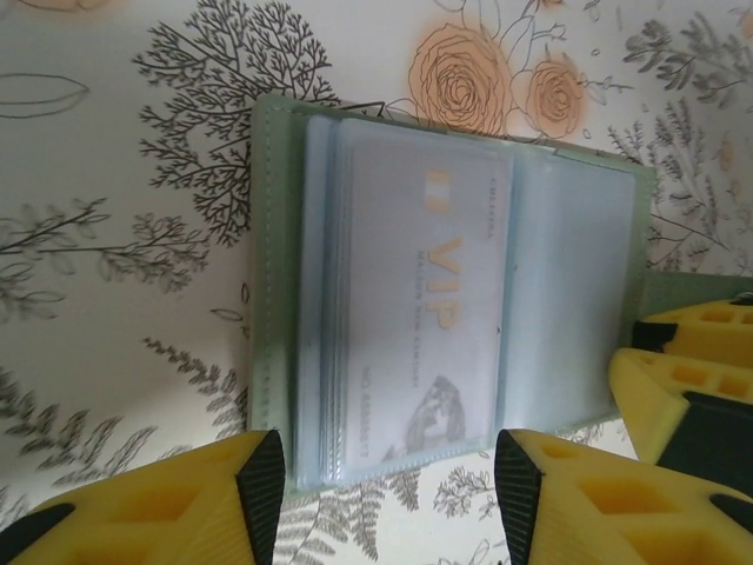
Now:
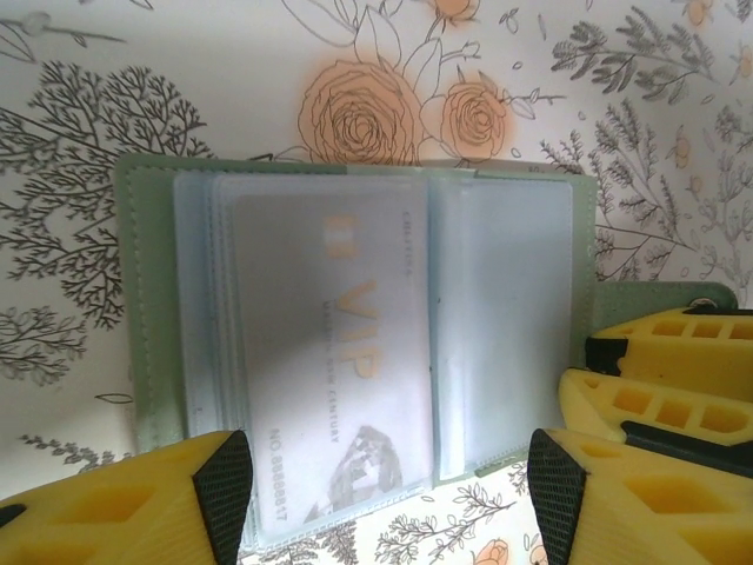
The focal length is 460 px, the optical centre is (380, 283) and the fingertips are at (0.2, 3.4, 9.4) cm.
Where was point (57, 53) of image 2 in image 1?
out of view
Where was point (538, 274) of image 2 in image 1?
[599, 252]
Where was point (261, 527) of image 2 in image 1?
[345, 461]
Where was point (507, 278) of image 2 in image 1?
[574, 253]
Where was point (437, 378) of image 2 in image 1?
[507, 341]
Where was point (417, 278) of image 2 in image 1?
[496, 242]
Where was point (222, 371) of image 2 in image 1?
[330, 306]
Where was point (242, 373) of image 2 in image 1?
[346, 311]
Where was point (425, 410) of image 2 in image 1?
[491, 369]
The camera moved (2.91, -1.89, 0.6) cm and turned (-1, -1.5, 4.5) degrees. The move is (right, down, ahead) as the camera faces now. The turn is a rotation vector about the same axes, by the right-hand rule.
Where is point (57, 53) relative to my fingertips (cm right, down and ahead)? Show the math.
Same point in image 1: out of view, so can't triangulate
Depth by eye: about 9.8 cm
Right of the camera = (x - centre x) * depth / focal length = (57 - 380) * 9.8 / 460 = -6.9 cm
Down from the camera = (y - centre y) * depth / focal length = (53 - 283) * 9.8 / 460 = -4.9 cm
Offset = (right, down, depth) - fingertips = (-6.9, -4.9, 9.8) - (0.2, 3.4, 9.4) = (-7.1, -8.3, 0.4) cm
Between the fingers? no
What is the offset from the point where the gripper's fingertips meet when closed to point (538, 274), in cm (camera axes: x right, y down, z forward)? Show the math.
Same point in image 1: (599, 252)
Lens distortion: small
Without the rotation = (599, 252) rotated by (1, 1.5, -4.5) degrees = (611, 226)
Disparity in x = 611 - 538 = 73 px
Pixels from centre = 611 - 380 = 231 px
Depth = (focal length * move right - pixels from centre * move ahead) / disparity = (460 * 2.91 - 231 * 0.6) / 73 = (1338.6 - 138.6) / 73 = 1200 / 73 = 16.4 cm
Right of the camera = (x - centre x) * depth / focal length = (538 - 380) * 16.4 / 460 = 5.6 cm
Down from the camera = (y - centre y) * depth / focal length = (274 - 283) * 16.4 / 460 = -0.3 cm
Offset = (right, down, depth) - fingertips = (5.6, -0.3, 16.4) - (0.2, 3.4, 9.4) = (5.4, -3.7, 7.0) cm
Between the fingers? no
